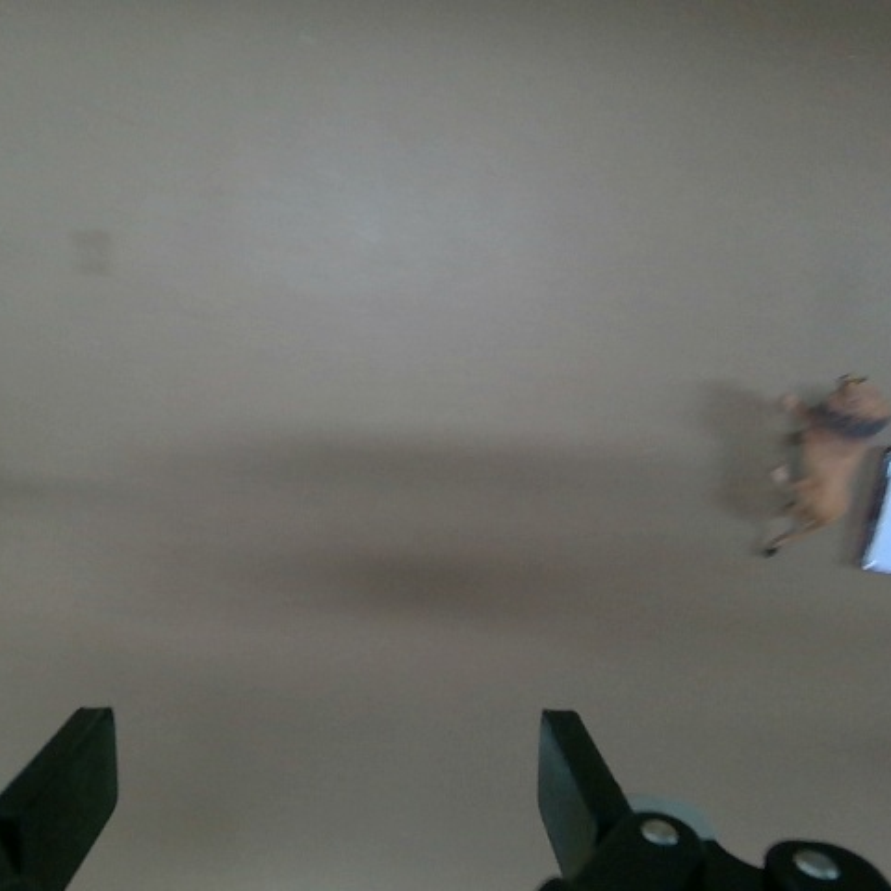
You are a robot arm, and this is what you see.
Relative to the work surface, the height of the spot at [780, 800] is 0 mm.
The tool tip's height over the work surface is 331 mm.
